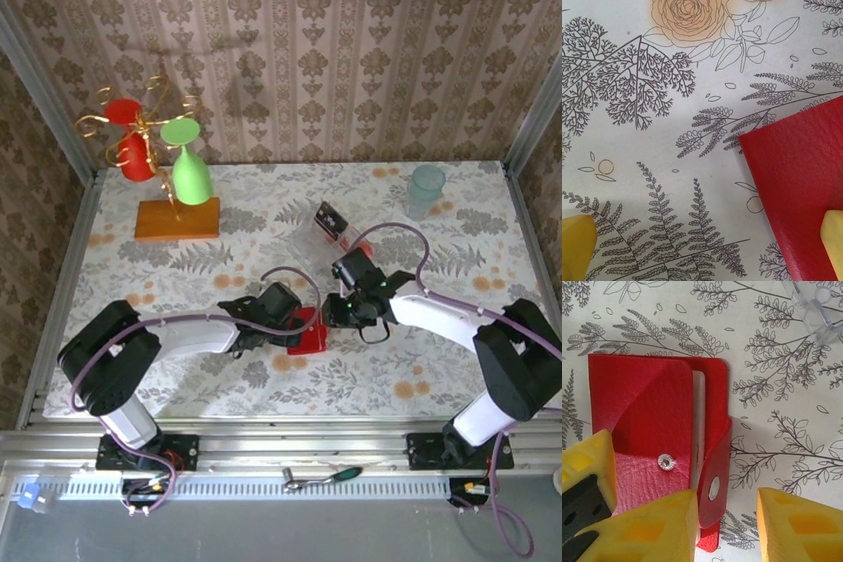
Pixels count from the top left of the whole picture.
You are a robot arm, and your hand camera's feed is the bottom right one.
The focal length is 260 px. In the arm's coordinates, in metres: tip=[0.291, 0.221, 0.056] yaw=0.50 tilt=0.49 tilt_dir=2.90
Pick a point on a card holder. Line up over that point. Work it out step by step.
Card holder: at (652, 401)
Spot straight below the gripper: (757, 462)
Offset right in the image ≈ -0.053 m
Offset up in the image ≈ 0.031 m
Image right, in the arm's axes = (cos(yaw), sin(yaw)) = (cos(0.50), sin(0.50)) = (0.878, 0.479)
Image up, in the arm's axes = (-sin(yaw), cos(yaw)) = (-0.479, 0.878)
Move = offset right × image right + offset up × image up = -0.053 × (0.878, 0.479) + 0.031 × (-0.479, 0.878) = (-0.061, 0.002) m
Goal = tip + move = (0.291, 0.221) + (-0.061, 0.002) = (0.230, 0.223) m
Length of the move = √((-0.061)² + 0.002²) = 0.061 m
Already lined up (within 0.02 m)? 0.061 ≥ 0.02, so no
